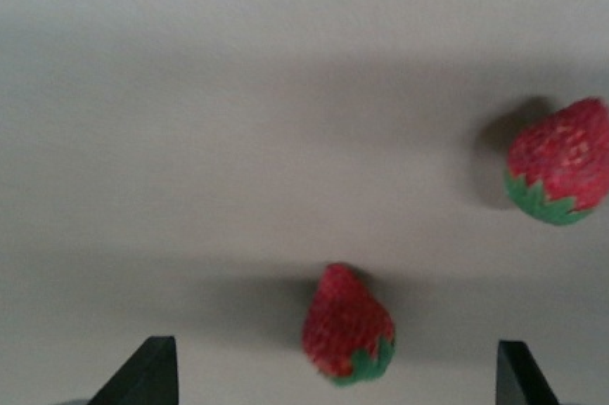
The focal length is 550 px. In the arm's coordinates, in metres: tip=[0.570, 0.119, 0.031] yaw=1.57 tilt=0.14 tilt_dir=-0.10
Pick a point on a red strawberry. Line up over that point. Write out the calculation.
Red strawberry: at (348, 331)
Where the gripper would land: (345, 323)
Error right in the image ≈ 0.001 m
Error up in the image ≈ -0.003 m
Image right, in the arm's axes = (cos(yaw), sin(yaw)) = (cos(1.57), sin(1.57)) = (0.001, 1.000)
Image up, in the arm's axes = (-sin(yaw), cos(yaw)) = (-1.000, 0.001)
Move = error right × image right + error up × image up = 0.001 × (0.001, 1.000) + (-0.003) × (-1.000, 0.001) = (0.003, 0.001) m
New position = tip + move = (0.570, 0.119) + (0.003, 0.001) = (0.573, 0.120) m
Distance to move = √(0.003² + 0.001²) = 0.003 m
Lined up before the move (within 0.02 m)? 0.003 < 0.02, so yes
